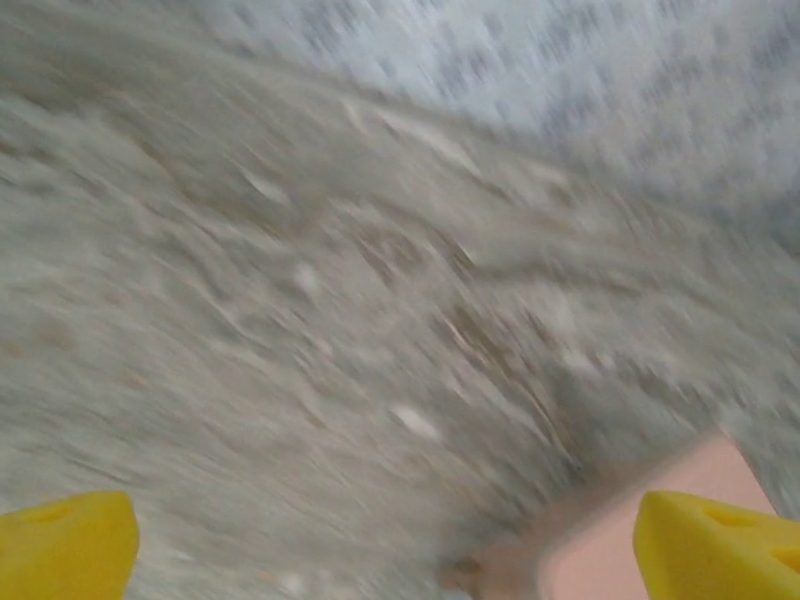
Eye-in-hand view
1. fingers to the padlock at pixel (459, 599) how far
21.8 centimetres
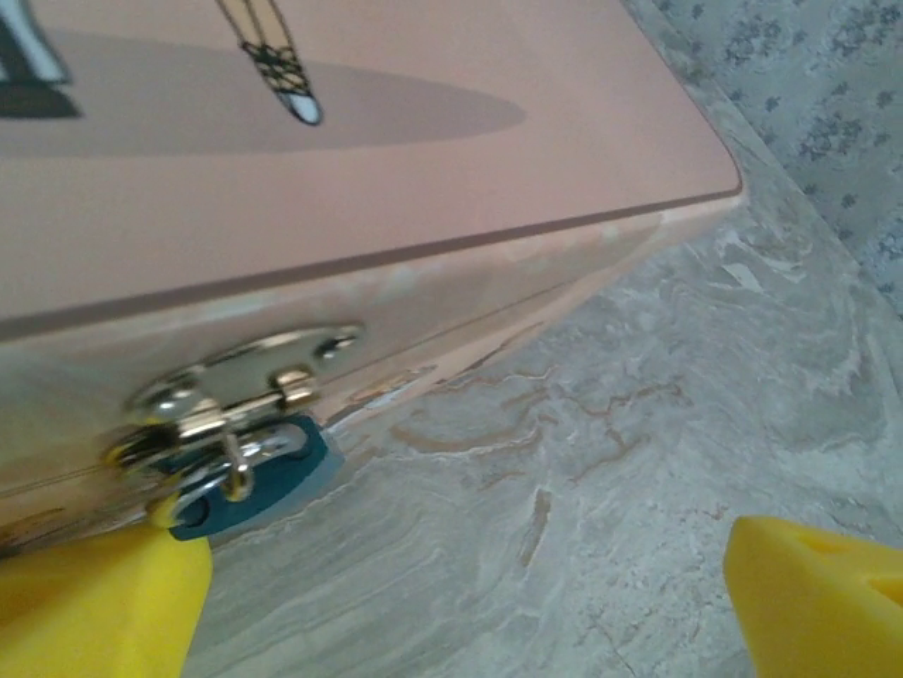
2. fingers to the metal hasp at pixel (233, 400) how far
4.9 centimetres
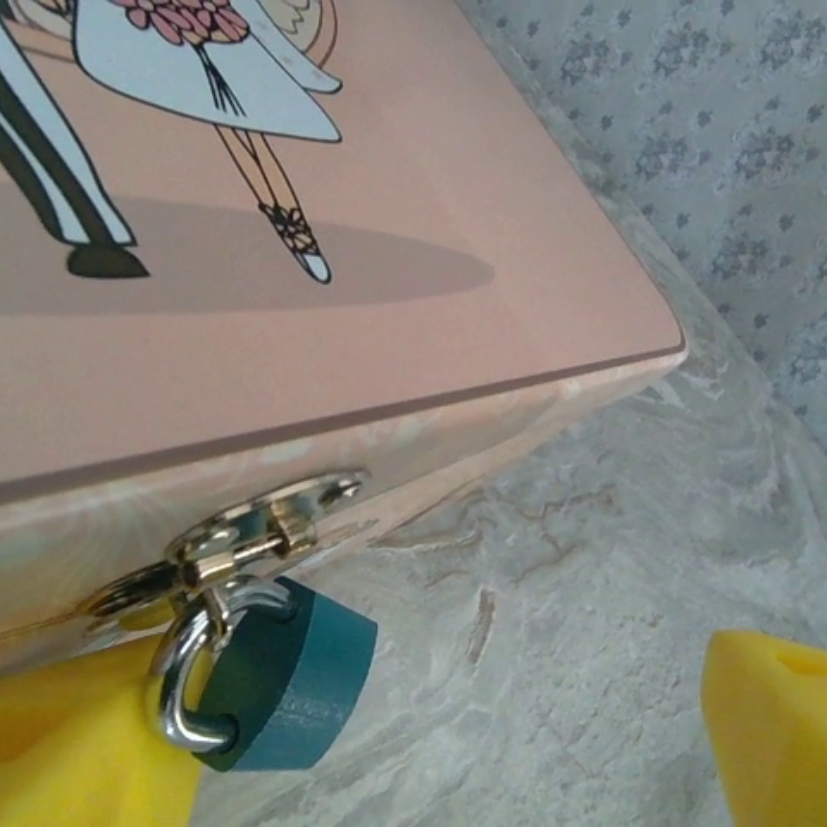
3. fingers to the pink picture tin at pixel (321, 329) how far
5.0 centimetres
